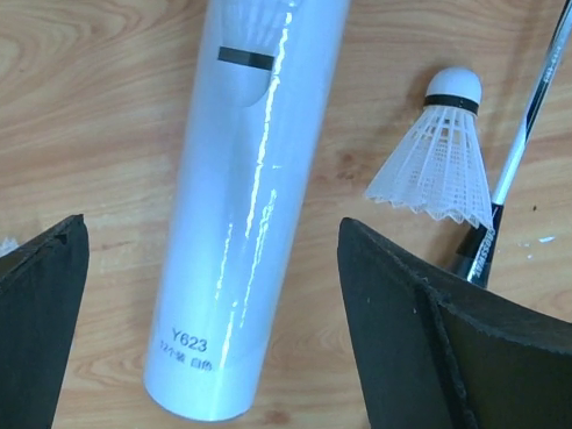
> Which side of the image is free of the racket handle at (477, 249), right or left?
left
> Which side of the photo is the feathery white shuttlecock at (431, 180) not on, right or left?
left
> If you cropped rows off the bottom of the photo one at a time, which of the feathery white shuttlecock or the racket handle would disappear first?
the racket handle
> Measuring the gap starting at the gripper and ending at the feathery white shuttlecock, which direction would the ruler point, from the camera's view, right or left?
right
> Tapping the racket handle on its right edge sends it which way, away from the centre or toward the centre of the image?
toward the centre
